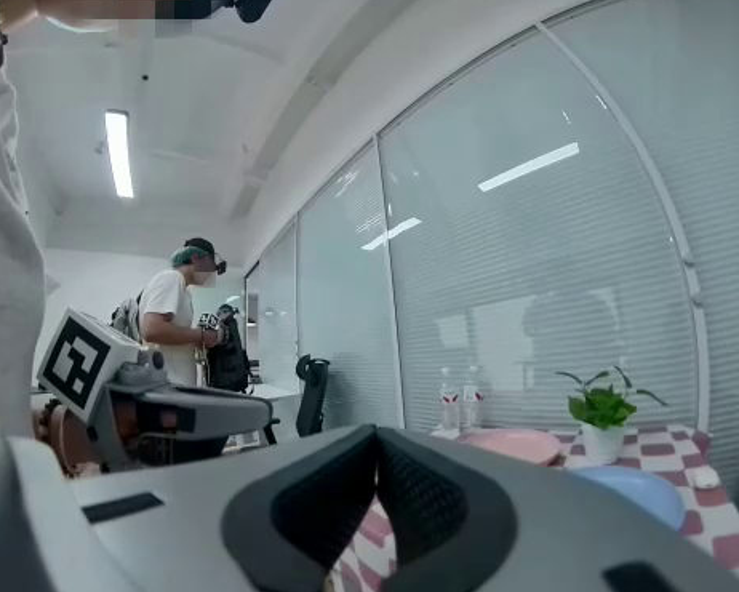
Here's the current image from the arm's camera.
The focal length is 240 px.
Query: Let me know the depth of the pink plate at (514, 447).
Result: 51.1 centimeters, roughly.
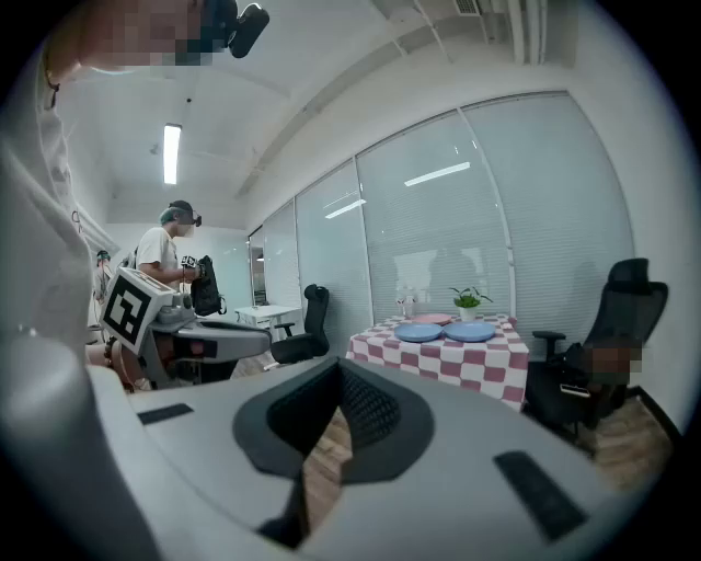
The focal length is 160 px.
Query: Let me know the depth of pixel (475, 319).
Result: 84.2 centimeters, roughly.
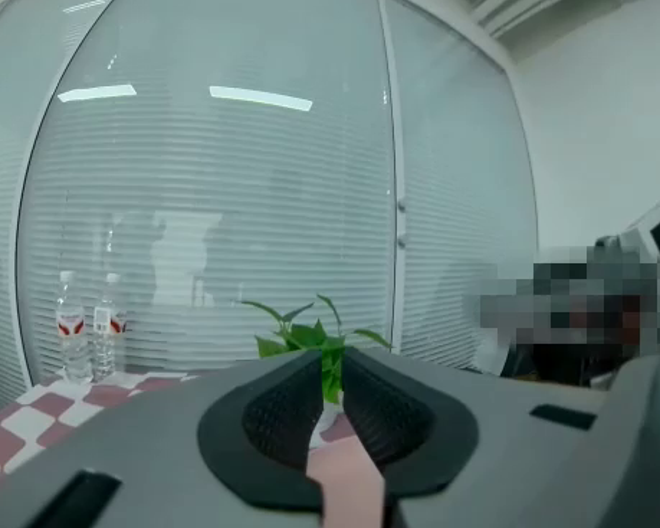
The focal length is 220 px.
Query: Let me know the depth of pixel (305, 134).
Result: 51.0 centimeters, roughly.
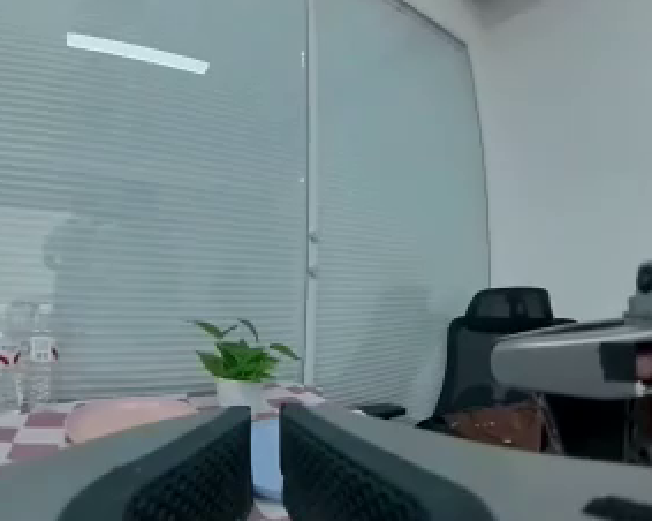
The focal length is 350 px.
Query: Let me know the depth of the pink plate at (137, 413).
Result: 60.3 centimeters, roughly.
